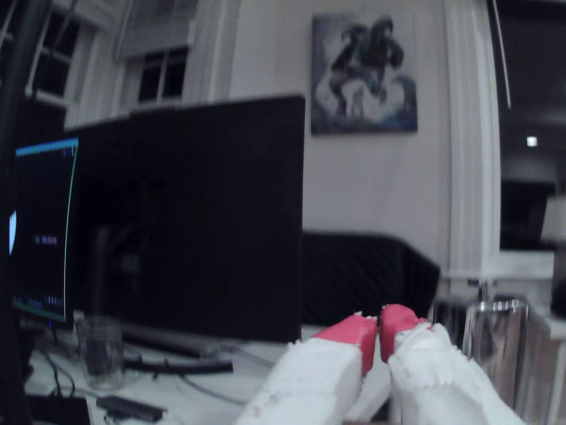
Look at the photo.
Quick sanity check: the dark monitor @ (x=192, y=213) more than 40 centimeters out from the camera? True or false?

true

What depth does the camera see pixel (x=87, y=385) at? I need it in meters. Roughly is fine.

0.67 meters

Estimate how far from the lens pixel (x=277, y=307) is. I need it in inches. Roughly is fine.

26 inches

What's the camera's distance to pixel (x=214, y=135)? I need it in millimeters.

702 millimeters

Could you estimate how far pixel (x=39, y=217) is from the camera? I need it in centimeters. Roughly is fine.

71 centimeters

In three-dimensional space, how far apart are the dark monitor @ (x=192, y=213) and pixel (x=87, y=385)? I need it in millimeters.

333 millimeters

